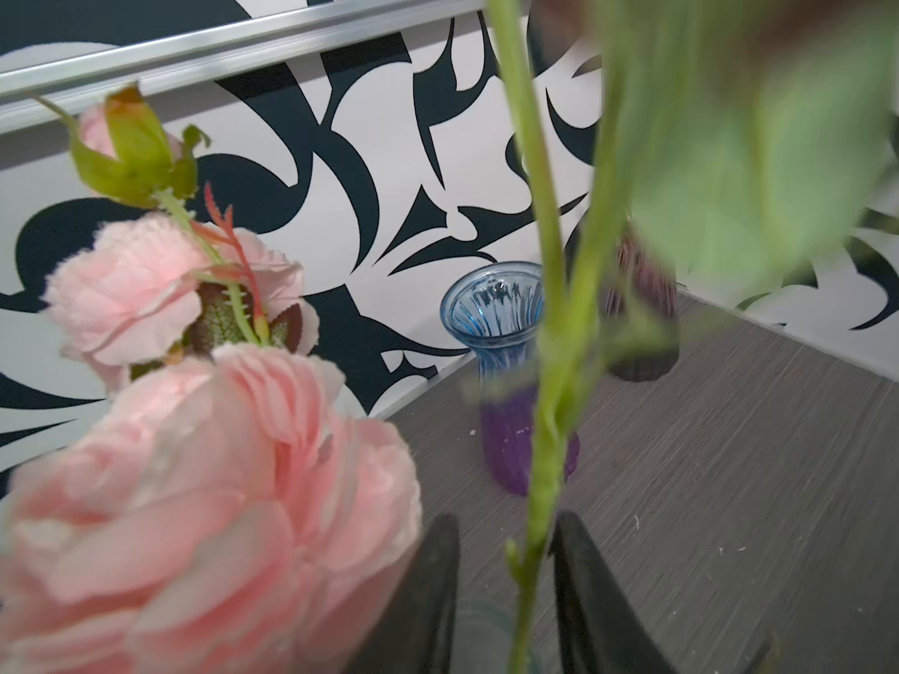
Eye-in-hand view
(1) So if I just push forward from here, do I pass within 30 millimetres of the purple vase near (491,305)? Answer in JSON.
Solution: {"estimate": false}
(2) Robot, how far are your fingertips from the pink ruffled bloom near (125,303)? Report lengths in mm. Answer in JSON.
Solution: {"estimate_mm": 133}
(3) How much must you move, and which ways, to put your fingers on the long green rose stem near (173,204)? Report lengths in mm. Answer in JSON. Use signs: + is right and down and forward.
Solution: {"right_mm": -103, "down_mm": -65, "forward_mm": 61}
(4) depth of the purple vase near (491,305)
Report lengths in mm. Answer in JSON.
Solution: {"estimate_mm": 339}
